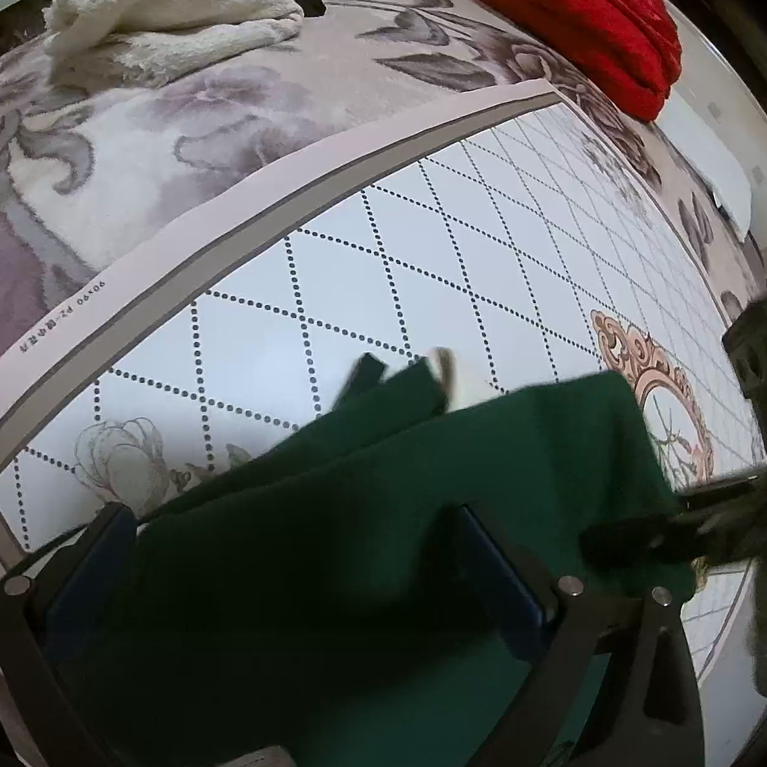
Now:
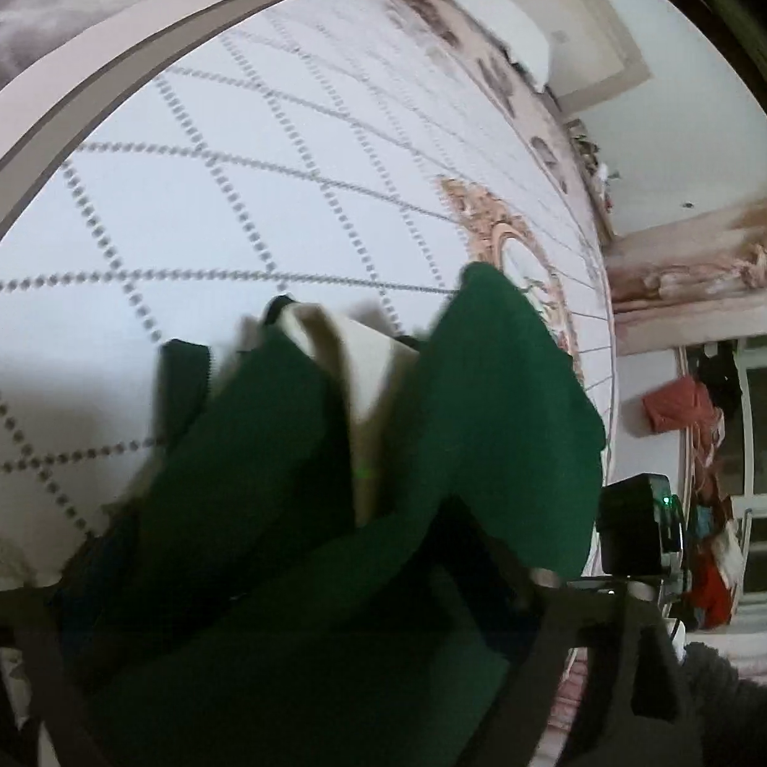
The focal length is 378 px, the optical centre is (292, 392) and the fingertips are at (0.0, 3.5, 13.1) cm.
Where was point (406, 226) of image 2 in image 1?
[544, 348]
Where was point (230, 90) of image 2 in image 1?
[416, 209]
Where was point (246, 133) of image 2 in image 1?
[418, 246]
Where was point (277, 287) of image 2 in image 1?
[408, 361]
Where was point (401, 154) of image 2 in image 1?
[560, 285]
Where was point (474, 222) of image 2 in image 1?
[622, 362]
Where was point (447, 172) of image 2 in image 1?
[605, 310]
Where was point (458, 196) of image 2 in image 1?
[611, 334]
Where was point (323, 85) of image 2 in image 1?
[498, 215]
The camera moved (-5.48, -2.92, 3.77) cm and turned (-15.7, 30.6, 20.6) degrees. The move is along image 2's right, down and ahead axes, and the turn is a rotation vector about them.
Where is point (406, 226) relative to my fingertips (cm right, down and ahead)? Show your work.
In image 1: (544, 348)
Lens distortion: too large to triangulate
Depth ≈ 19.9 cm
Right of the camera ≈ 6.6 cm
Down from the camera ≈ -9.7 cm
Offset = (right, down, depth) − fingertips = (6.6, -9.7, 19.9) − (0.0, 3.5, 13.1) = (6.6, -13.2, 6.8) cm
Between the fingers? no
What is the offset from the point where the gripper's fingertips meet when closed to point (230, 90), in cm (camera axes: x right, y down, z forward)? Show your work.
In image 1: (416, 209)
Lens distortion: too large to triangulate
Depth ≈ 14.1 cm
Right of the camera ≈ -3.1 cm
Down from the camera ≈ -14.9 cm
Offset = (right, down, depth) − fingertips = (-3.1, -14.9, 14.1) − (0.0, 3.5, 13.1) = (-3.1, -18.4, 1.0) cm
Between the fingers? no
